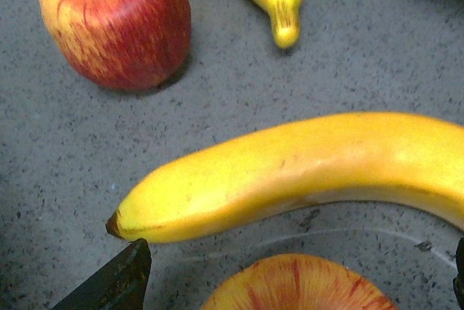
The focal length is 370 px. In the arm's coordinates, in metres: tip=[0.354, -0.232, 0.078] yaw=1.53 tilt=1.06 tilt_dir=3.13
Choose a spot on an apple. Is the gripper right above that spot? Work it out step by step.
Apple: at (115, 6)
Where the gripper would land: (294, 248)
Error right in the image ~ -0.074 m
Error up in the image ~ 0.106 m
Image right, in the arm's axes = (cos(yaw), sin(yaw)) = (cos(1.53), sin(1.53)) = (0.041, 0.999)
Image up, in the arm's axes = (-sin(yaw), cos(yaw)) = (-0.999, 0.041)
Move = error right * image right + error up * image up = -0.074 * (0.041, 0.999) + 0.106 * (-0.999, 0.041) = (-0.109, -0.070) m
Goal = tip + move = (0.354, -0.232) + (-0.109, -0.070) = (0.245, -0.302) m
Distance to move = sqrt((-0.109)**2 + (-0.070)**2) = 0.130 m
Lined up (within 0.02 m)? 0.130 >= 0.02, so no
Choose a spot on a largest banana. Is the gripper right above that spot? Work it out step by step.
Largest banana: at (425, 162)
Where the gripper would land: (294, 248)
Error right in the image ~ 0.054 m
Error up in the image ~ 0.042 m
Image right, in the arm's axes = (cos(yaw), sin(yaw)) = (cos(1.53), sin(1.53)) = (0.041, 0.999)
Image up, in the arm's axes = (-sin(yaw), cos(yaw)) = (-0.999, 0.041)
Move = error right * image right + error up * image up = 0.054 * (0.041, 0.999) + 0.042 * (-0.999, 0.041) = (-0.040, 0.056) m
Goal = tip + move = (0.354, -0.232) + (-0.040, 0.056) = (0.314, -0.176) m
Distance to move = sqrt((-0.040)**2 + 0.056**2) = 0.069 m
Lined up (within 0.02 m)? 0.069 >= 0.02, so no
